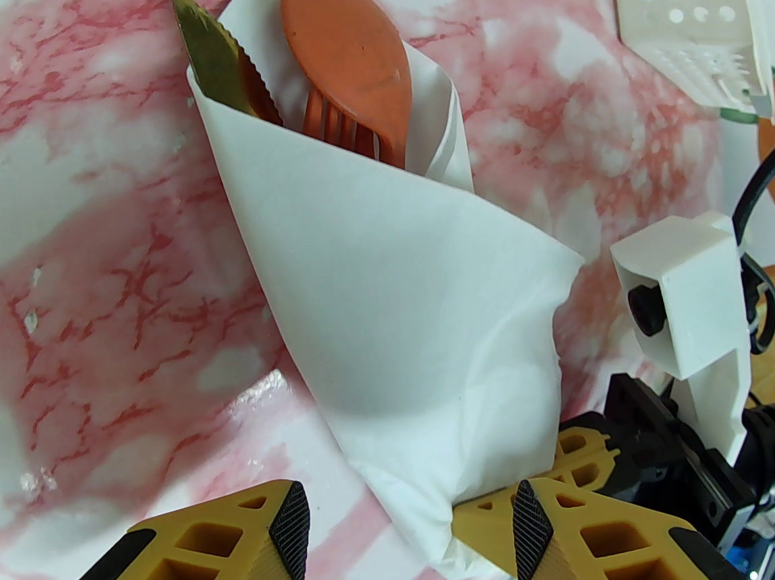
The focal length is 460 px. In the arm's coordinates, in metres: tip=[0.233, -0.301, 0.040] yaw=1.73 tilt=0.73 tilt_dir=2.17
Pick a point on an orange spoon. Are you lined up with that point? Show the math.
Orange spoon: pixel (344, 41)
Going straight down, the gripper lands at: (303, 424)
Error right in the picture ≈ 0.002 m
Error up in the picture ≈ 0.096 m
Picture right, in the arm's axes = (cos(yaw), sin(yaw)) = (cos(1.73), sin(1.73)) = (-0.159, 0.987)
Picture up, in the arm's axes = (-sin(yaw), cos(yaw)) = (-0.987, -0.159)
Move = error right · picture right + error up · picture up = 0.002 · (-0.159, 0.987) + 0.096 · (-0.987, -0.159) = (-0.095, -0.013) m
New position = tip + move = (0.233, -0.301) + (-0.095, -0.013) = (0.138, -0.314) m
Length of the move = √((-0.095)² + (-0.013)²) = 0.096 m
Lined up (within 0.02 m)? 0.096 ≥ 0.02, so no
